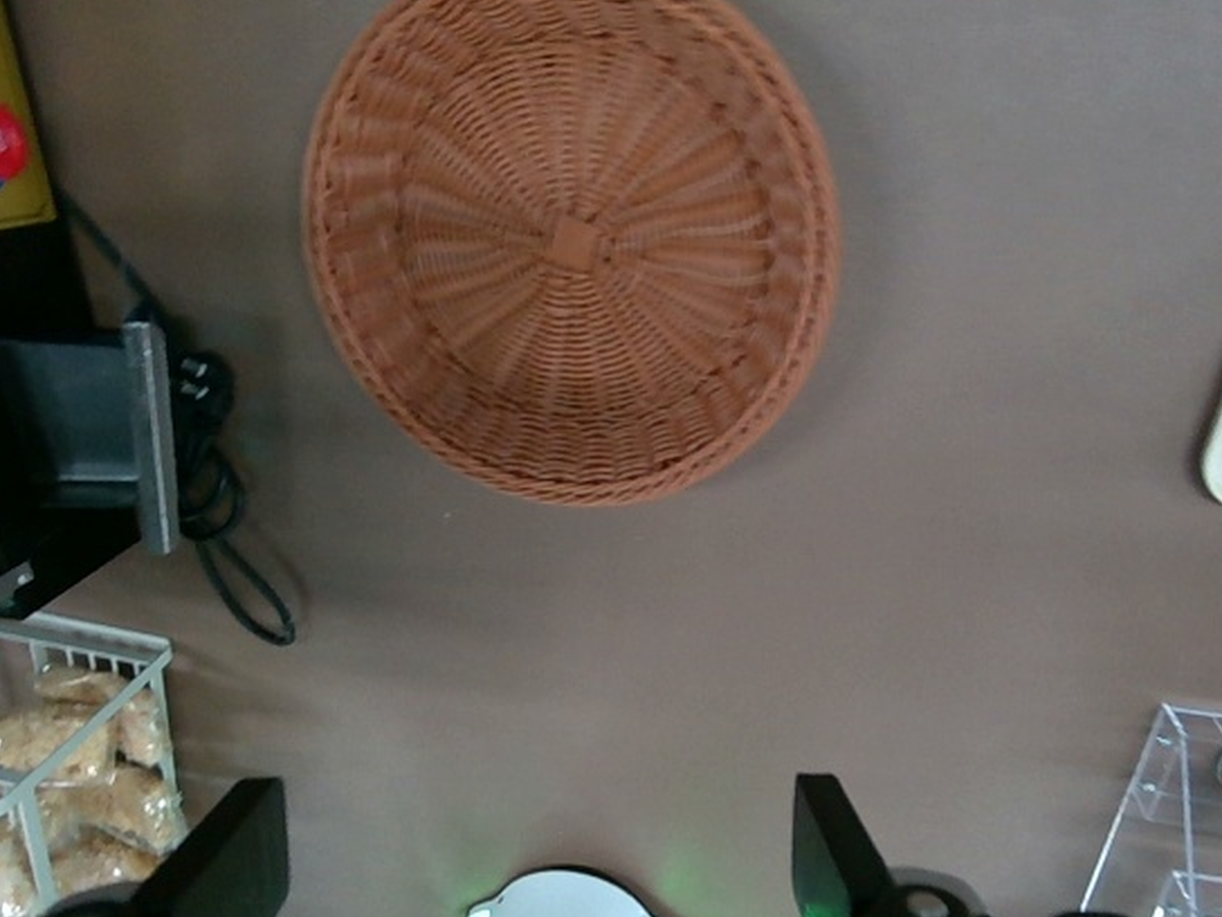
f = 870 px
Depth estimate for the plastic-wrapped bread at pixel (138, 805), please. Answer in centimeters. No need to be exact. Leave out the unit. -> 70
